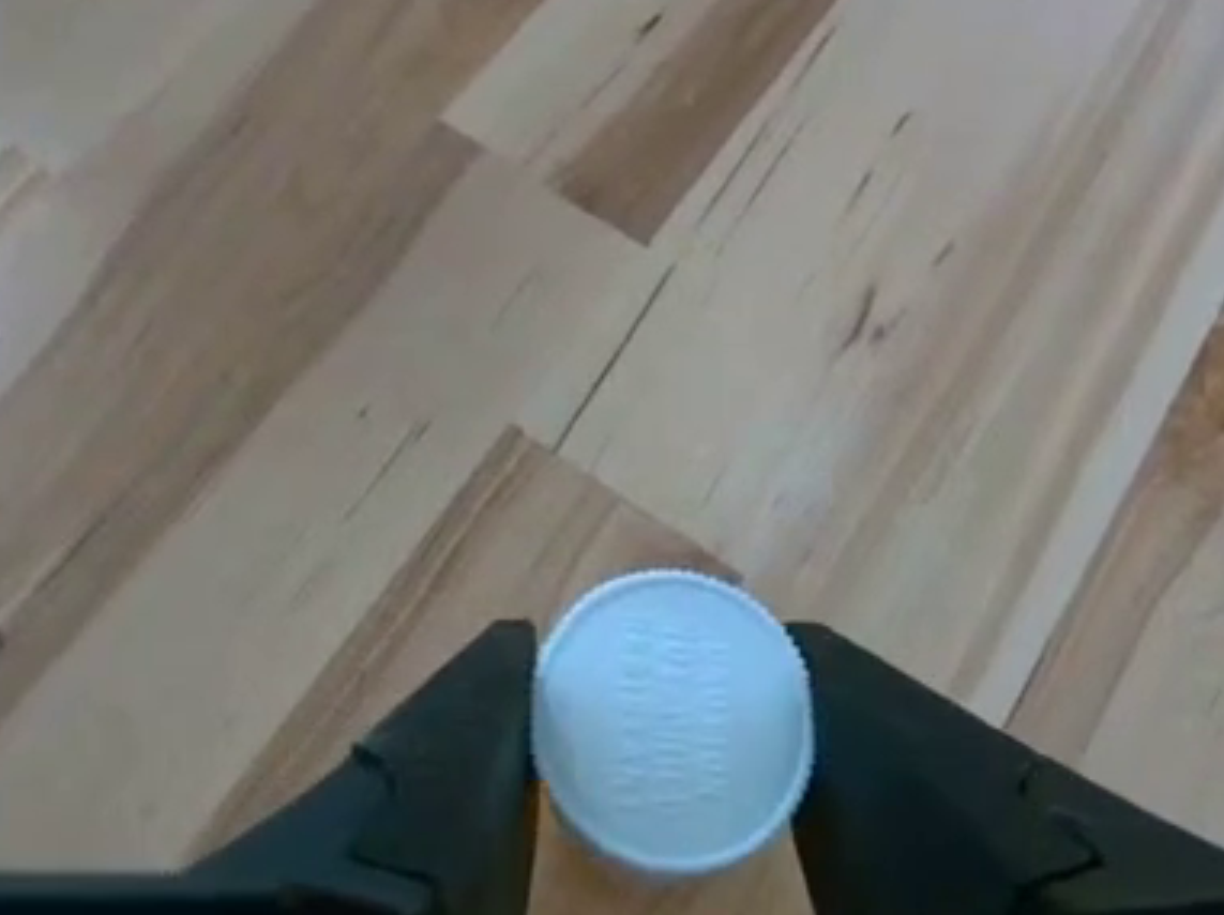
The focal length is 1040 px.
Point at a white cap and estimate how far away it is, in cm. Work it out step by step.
Location: (673, 695)
Edges: (673, 573), (673, 874)
Size in the image = 874 - 573 = 301 px
Real size ~ 2.7 cm
Distance = focal length * real size / size in the image = 1040 * 2.7 / 301 = 9.3 cm
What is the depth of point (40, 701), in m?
0.15
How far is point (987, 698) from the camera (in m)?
0.16
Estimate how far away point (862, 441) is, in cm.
17.3
